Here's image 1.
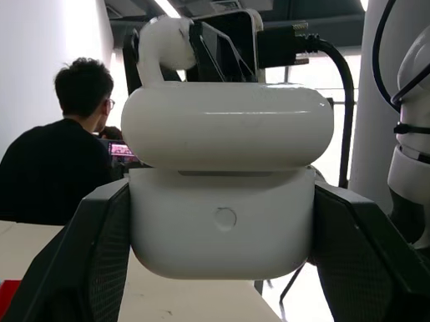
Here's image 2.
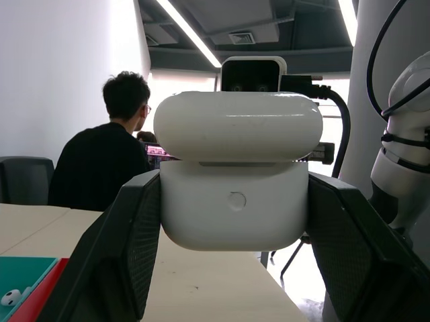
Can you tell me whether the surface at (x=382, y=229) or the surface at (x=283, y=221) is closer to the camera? surface at (x=382, y=229)
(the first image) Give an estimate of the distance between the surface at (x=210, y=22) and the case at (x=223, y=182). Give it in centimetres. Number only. 14.3
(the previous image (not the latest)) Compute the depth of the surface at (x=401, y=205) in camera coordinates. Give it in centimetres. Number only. 32.4
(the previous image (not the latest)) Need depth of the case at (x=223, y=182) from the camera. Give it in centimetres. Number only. 8.5
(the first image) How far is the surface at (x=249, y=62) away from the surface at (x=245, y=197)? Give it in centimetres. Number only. 13.1
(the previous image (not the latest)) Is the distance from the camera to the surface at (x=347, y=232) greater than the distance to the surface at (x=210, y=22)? No
